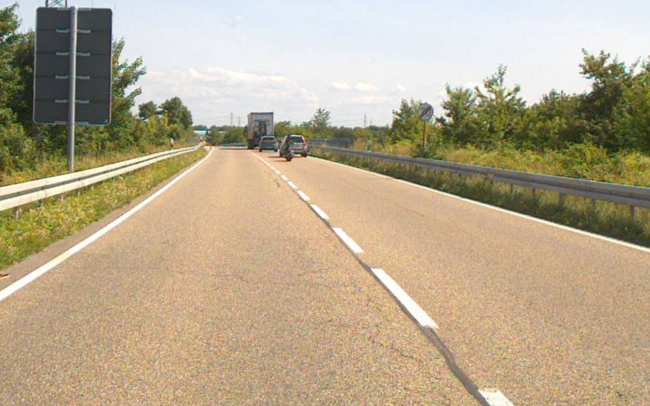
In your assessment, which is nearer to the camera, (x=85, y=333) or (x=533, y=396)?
(x=533, y=396)

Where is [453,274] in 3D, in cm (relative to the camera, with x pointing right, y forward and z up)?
(142, 1236, -76)

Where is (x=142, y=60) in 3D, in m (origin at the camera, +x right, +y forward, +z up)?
(-11.61, 68.38, 8.67)

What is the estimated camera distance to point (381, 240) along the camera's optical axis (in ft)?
53.9

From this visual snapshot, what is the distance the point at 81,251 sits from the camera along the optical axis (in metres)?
14.0

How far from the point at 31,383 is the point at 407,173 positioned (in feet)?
108

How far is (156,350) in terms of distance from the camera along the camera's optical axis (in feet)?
25.6

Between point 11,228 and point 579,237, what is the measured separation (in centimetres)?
855

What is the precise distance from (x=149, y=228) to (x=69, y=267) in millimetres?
5538

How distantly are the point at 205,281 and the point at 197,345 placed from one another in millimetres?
3412

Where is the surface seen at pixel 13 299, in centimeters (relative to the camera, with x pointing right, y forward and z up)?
(-284, 979, -84)

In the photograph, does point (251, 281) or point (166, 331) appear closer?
point (166, 331)

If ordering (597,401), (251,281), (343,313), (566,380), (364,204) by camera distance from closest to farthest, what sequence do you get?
(597,401)
(566,380)
(343,313)
(251,281)
(364,204)

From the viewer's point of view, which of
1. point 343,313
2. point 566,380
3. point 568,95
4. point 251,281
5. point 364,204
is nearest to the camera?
point 566,380

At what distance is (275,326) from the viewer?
8.83 metres

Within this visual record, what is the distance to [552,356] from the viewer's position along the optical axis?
7876mm

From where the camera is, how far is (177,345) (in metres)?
7.89

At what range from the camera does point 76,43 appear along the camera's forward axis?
3112 cm

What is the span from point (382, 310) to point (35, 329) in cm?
313

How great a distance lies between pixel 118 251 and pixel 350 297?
15.3 feet

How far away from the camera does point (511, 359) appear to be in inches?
303

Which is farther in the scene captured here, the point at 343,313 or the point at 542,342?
the point at 343,313

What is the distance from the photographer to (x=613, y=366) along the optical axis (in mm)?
7560
